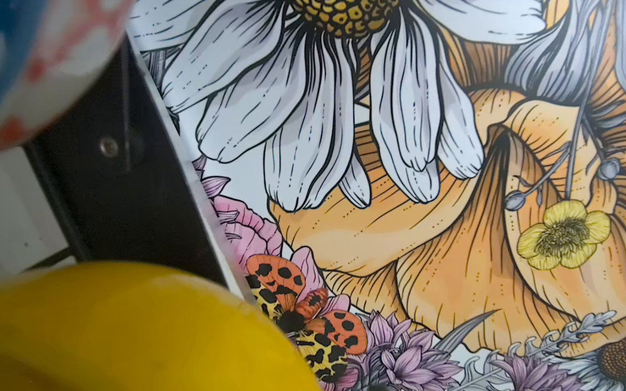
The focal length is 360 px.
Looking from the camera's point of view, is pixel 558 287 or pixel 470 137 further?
pixel 558 287

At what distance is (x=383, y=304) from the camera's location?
0.308 metres

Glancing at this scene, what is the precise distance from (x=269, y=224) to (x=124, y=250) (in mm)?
170

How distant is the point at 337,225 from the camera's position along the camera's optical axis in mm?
284

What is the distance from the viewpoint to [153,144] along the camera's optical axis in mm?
113

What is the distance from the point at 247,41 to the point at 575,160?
0.239 m

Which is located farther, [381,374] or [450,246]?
[381,374]

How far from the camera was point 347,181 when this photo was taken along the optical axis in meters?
0.268

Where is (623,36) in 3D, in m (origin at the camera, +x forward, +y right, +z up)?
(0.206, 0.191, 0.091)

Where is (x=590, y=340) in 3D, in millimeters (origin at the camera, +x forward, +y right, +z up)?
(292, 246, -120)

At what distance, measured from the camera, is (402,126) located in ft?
0.806

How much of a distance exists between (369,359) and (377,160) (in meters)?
0.190

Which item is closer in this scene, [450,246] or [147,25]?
[147,25]

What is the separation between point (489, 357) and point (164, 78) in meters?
0.350

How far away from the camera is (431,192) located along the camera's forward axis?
0.261 m

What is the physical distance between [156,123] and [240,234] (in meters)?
0.198

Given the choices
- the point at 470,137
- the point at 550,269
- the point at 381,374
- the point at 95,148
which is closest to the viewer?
the point at 95,148

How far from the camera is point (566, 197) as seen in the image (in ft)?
0.812

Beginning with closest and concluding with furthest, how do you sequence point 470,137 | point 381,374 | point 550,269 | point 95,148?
1. point 95,148
2. point 470,137
3. point 550,269
4. point 381,374

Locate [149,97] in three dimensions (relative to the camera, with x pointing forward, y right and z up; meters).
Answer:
(0.109, -0.048, 0.027)

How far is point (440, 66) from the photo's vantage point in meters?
0.227

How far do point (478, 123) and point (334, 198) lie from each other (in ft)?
0.379

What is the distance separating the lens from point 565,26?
8.18 inches
